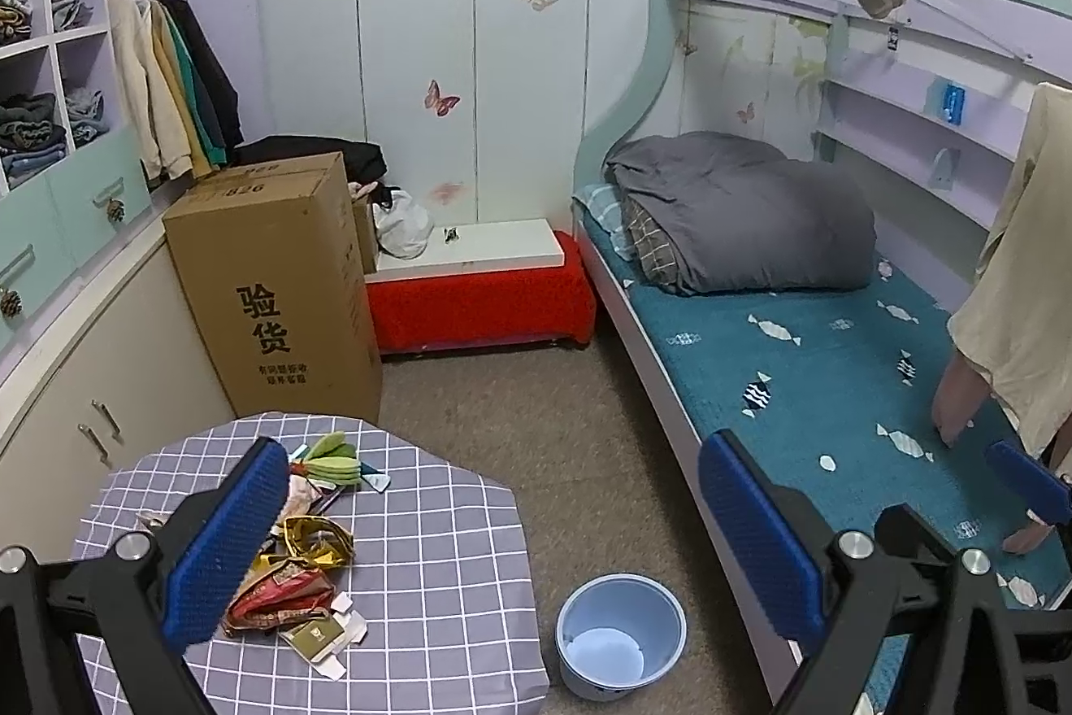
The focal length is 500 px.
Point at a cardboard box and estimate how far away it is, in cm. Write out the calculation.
Pixel: (366, 214)
Opposite edges: (360, 199), (372, 272)
Size in the image = sqrt((372 - 360)^2 + (272 - 199)^2) = 74 px
Physical size: about 24.5 cm
Distance from the camera = focal length * physical size / size in the image = 500 * 24.5 / 74 = 165.5 cm
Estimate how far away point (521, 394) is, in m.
1.671
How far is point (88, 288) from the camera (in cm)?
86.8
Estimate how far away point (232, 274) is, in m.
1.141
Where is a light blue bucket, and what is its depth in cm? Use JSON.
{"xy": [619, 633], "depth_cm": 92.1}
